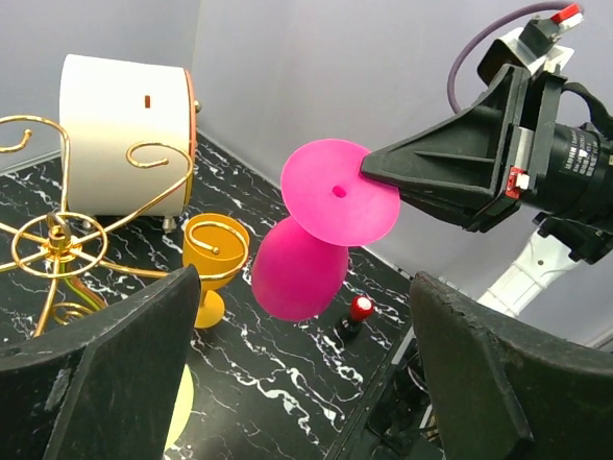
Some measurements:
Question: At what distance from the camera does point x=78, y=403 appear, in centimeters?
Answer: 7.4

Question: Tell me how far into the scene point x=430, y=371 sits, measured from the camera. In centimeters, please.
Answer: 12.5

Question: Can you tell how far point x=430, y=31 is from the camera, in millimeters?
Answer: 631

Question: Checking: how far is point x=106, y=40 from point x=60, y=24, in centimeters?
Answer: 9.0

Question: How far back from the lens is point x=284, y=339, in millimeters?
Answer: 644

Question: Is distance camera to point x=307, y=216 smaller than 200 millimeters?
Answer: no

